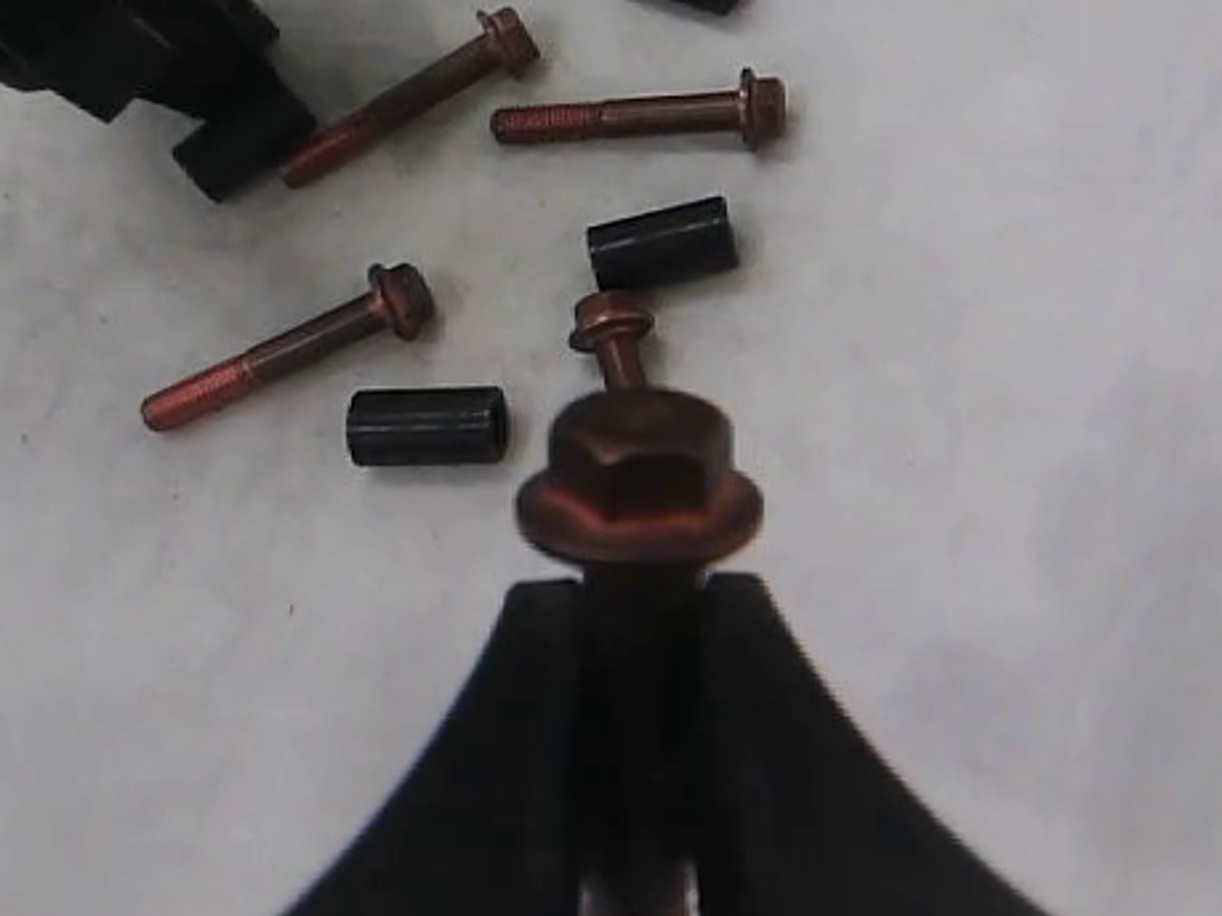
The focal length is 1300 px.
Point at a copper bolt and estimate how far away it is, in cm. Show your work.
Position in the image: (754, 110)
Edge pixels: (547, 106), (786, 111)
Apparent size = √((786 - 547)² + (111 - 106)²) = 239 px
Actual size ≈ 5.9 cm
Depth = focal length · actual size / apparent size = 1300 · 5.9 / 239 = 32.1 cm
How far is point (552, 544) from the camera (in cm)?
9.9
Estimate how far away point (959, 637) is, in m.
0.273
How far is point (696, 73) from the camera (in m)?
0.331
